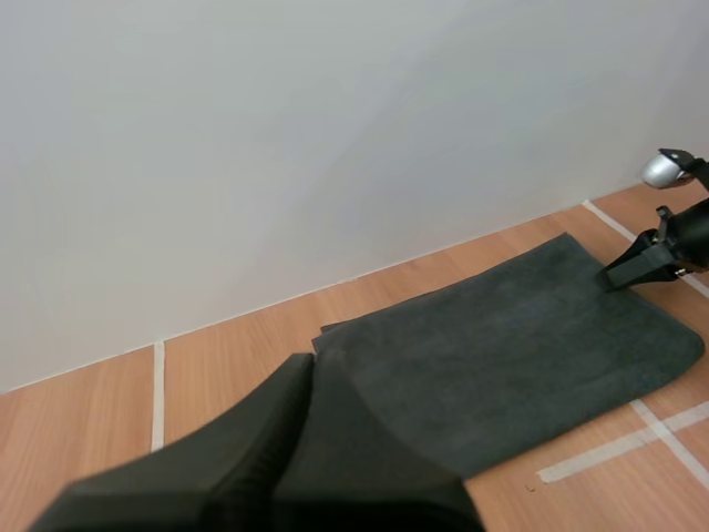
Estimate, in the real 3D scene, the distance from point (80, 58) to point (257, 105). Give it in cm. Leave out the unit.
13.5
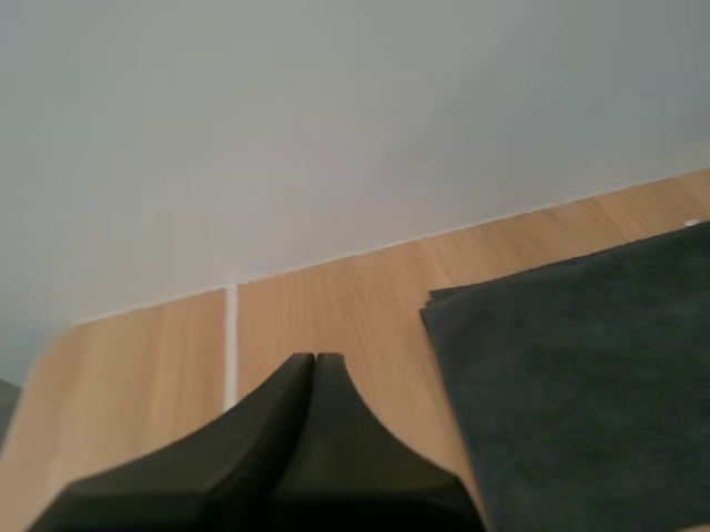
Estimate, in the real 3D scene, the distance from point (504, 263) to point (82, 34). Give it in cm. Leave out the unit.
36.1
